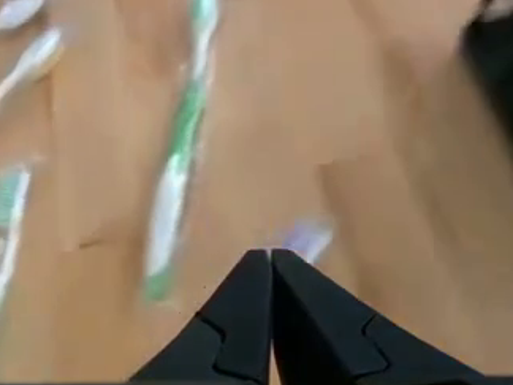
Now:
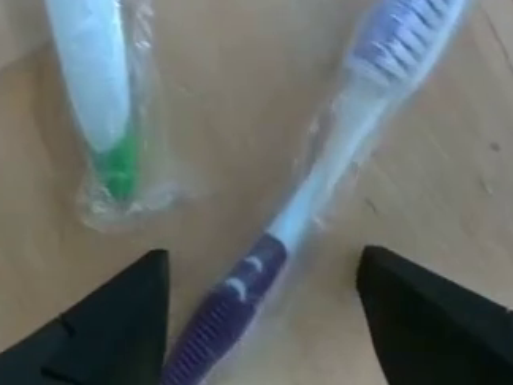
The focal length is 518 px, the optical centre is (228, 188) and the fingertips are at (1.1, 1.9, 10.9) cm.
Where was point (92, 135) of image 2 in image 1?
[149, 269]
